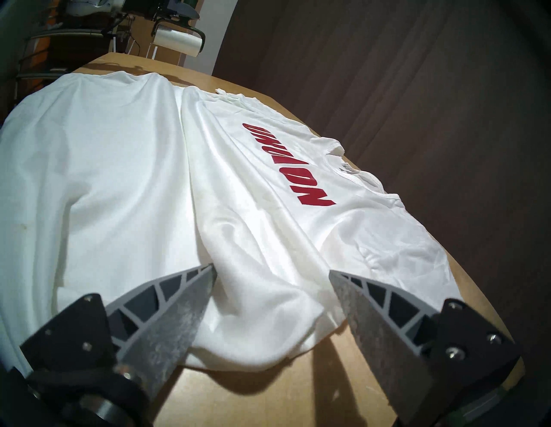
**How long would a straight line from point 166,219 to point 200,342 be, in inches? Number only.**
3.1

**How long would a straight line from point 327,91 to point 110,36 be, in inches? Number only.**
56.6

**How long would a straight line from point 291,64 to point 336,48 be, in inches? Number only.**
18.8

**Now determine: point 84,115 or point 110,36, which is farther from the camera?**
point 110,36

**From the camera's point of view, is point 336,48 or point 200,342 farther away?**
point 336,48

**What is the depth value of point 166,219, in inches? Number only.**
5.2

